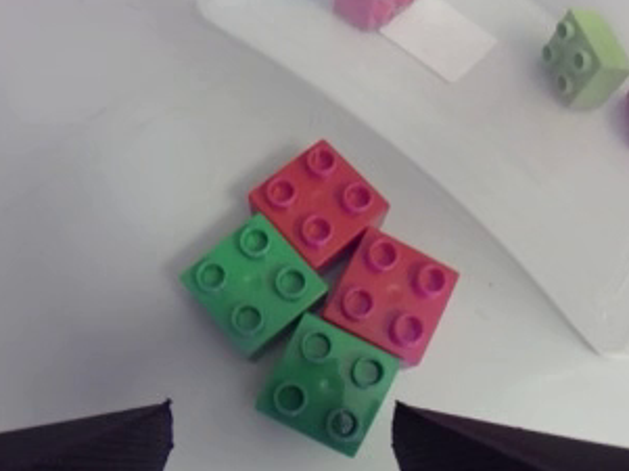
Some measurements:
The red four-stud plastic duplo brick @ 393,292 lies at roughly five inches from the camera.
